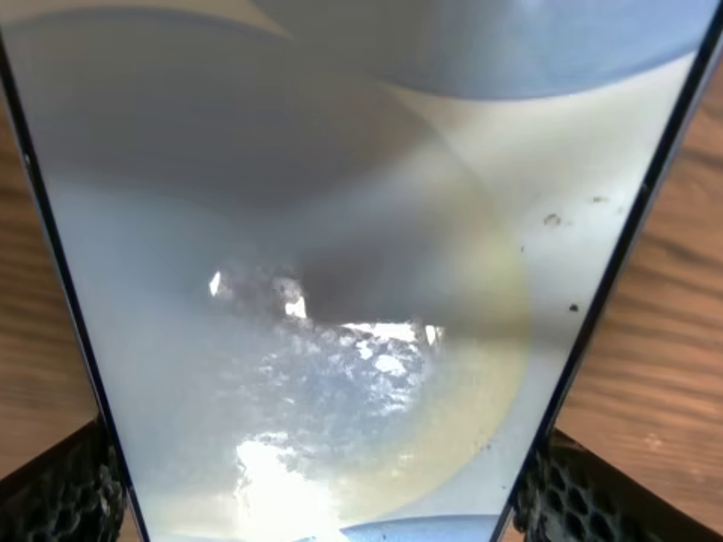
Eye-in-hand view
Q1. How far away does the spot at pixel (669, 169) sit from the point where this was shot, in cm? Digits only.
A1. 7.0

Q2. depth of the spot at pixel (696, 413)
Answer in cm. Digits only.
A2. 10.2

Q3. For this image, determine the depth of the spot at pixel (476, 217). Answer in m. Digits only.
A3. 0.069

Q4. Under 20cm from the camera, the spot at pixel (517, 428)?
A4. yes

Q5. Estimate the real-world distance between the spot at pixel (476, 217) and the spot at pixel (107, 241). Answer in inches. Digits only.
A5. 2.1

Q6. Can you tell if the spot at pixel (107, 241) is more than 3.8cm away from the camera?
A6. yes

